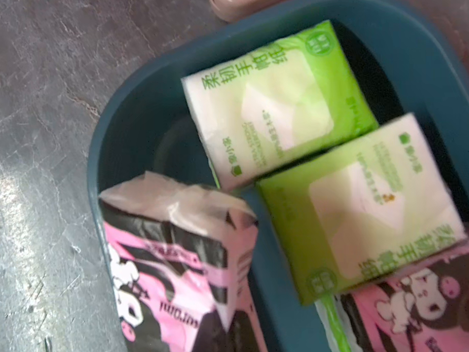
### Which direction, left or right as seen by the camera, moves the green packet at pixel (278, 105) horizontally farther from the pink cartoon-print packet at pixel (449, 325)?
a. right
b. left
b

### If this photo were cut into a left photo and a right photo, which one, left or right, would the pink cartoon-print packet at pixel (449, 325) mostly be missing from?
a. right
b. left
b

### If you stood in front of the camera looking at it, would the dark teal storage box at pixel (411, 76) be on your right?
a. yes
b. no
b

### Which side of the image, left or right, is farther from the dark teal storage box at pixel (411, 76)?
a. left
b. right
a

